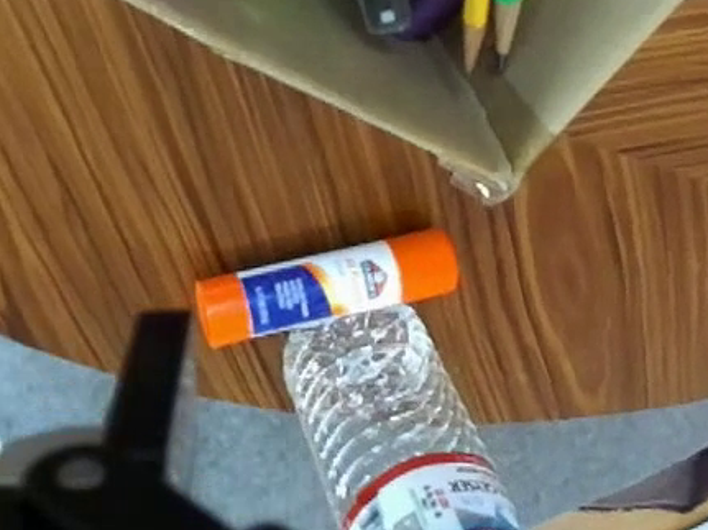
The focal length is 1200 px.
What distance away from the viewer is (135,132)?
1.388 ft

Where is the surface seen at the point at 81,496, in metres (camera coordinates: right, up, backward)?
(-0.025, -0.021, -0.111)

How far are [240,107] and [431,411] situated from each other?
134 millimetres

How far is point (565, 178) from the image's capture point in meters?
0.509

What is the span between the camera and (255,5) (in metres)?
0.318

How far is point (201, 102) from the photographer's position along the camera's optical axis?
424 millimetres

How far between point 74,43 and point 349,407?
169 millimetres

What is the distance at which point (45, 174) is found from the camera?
42.2cm

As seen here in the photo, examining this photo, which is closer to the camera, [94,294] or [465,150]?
[465,150]

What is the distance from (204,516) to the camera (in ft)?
0.347

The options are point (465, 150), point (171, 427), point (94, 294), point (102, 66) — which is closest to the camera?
point (171, 427)

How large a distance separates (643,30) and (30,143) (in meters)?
0.209

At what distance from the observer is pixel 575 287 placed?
1.832ft

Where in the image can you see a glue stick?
(326,286)

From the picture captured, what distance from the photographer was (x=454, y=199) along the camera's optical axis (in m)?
0.496

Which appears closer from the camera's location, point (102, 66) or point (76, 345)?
point (102, 66)

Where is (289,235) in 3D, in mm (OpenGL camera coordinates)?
(-26, 12, -477)

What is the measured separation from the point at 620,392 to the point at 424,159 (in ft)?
0.682
